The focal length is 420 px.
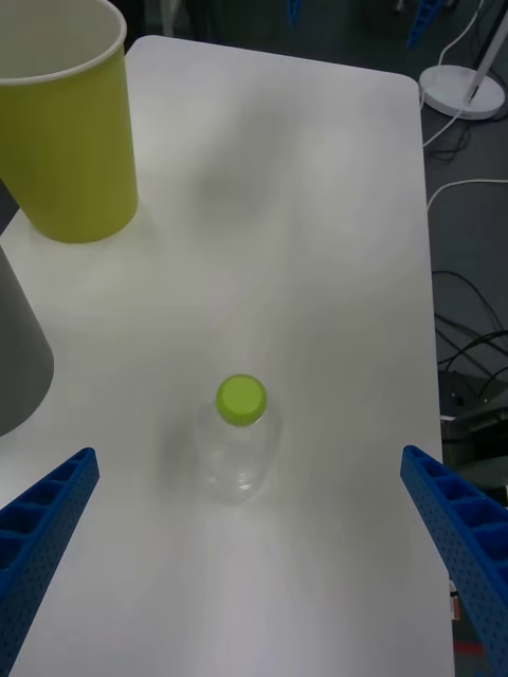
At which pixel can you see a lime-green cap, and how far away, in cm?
(241, 399), 25.1 cm

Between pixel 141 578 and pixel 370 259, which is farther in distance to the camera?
pixel 370 259

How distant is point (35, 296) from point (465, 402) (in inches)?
39.53

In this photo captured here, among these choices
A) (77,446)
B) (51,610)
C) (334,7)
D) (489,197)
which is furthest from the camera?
(334,7)

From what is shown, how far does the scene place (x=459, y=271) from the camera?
1619 mm

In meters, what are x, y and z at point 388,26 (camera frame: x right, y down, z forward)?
(0.888, -2.047, 2.685)

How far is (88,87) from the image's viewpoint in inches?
15.99

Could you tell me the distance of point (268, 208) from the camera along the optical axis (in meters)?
0.634

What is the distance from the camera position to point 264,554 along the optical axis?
0.390 metres

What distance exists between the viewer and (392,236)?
62.1 cm

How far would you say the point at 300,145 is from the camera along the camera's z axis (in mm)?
721

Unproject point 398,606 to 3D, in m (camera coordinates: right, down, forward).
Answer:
(0.133, 0.243, 0.376)

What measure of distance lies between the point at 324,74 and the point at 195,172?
40.8 cm

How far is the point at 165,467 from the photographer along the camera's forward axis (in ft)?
1.398

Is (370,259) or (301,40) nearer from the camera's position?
(370,259)

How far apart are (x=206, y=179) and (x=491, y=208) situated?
164.5cm

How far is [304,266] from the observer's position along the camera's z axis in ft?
1.900

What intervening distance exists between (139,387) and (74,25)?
0.433 meters
